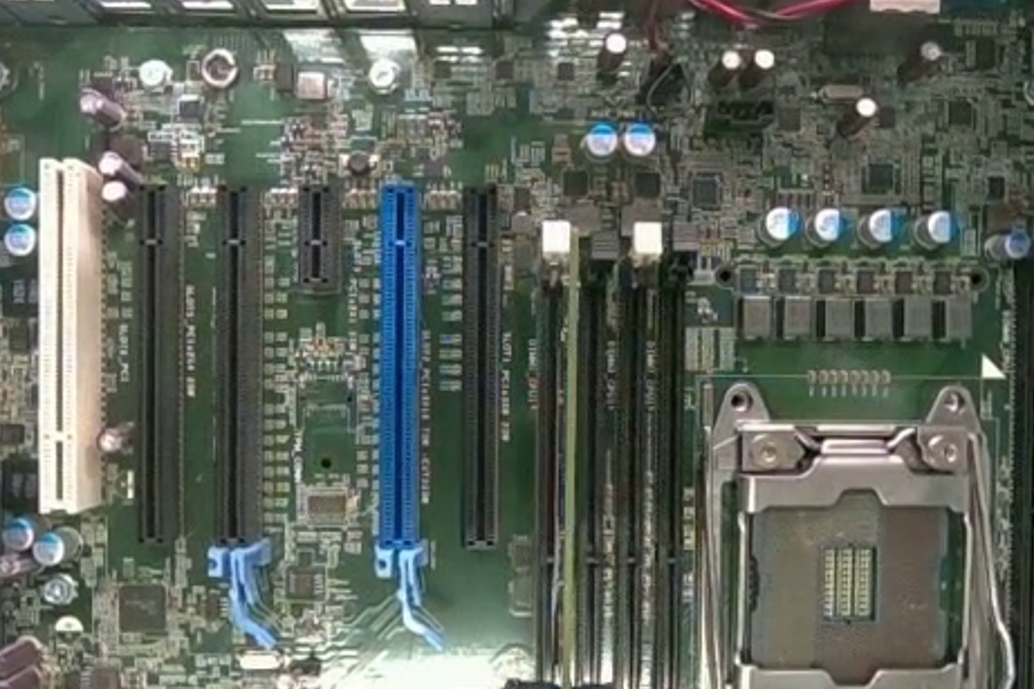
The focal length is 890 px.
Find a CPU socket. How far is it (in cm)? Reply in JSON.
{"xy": [848, 591], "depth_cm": 22.8}
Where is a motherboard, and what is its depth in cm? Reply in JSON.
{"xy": [429, 371], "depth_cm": 22.8}
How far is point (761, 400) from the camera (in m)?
0.229
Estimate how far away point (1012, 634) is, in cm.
23.0
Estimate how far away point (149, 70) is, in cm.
22.4
